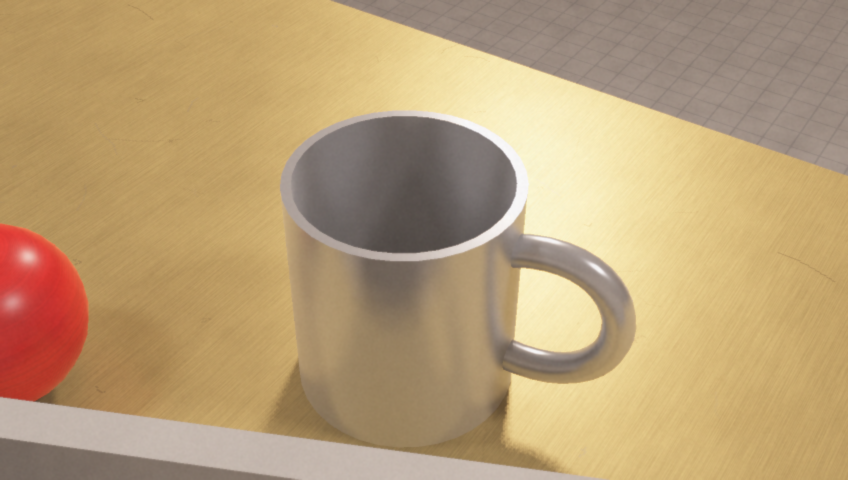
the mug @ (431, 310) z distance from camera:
28 cm
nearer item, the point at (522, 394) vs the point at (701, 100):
The point at (522, 394)
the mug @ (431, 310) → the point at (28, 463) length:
11 cm
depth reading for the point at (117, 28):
51 cm
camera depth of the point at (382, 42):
51 cm
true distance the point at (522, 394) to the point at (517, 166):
8 cm
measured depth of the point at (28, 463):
23 cm
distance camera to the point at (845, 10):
211 cm
